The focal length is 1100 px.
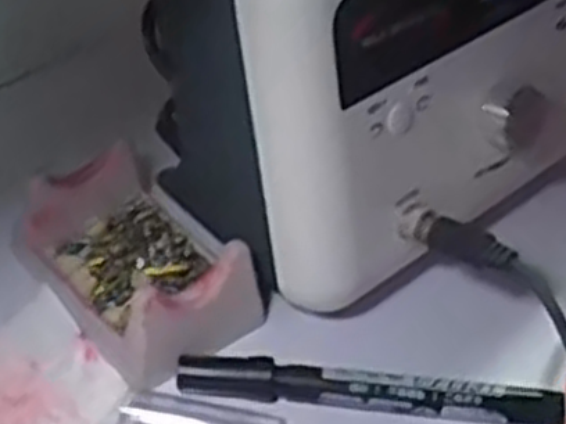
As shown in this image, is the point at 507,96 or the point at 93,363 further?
the point at 507,96

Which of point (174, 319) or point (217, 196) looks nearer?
point (174, 319)

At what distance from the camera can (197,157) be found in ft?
1.490

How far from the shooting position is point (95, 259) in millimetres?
452

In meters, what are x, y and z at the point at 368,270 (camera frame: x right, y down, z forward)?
(0.034, 0.023, 0.434)

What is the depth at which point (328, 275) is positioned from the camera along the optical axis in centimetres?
42.9

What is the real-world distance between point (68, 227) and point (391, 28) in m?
0.163

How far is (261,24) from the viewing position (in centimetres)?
38.0

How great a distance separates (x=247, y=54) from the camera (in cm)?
38.7

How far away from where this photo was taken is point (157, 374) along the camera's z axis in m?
0.416

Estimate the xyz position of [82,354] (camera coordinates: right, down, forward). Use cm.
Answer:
(-7.6, 5.4, 42.0)

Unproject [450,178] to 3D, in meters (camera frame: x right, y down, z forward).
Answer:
(0.070, -0.014, 0.454)

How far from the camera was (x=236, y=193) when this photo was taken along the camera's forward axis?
43.7cm

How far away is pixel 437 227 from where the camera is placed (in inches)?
16.95

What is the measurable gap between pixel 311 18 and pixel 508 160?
0.130 m

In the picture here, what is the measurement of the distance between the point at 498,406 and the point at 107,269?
0.538 feet

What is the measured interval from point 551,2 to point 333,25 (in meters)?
0.137

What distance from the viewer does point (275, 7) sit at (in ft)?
1.237

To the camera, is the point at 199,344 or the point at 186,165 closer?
the point at 199,344

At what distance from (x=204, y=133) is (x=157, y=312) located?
0.077m

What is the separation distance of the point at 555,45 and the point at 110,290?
0.220m
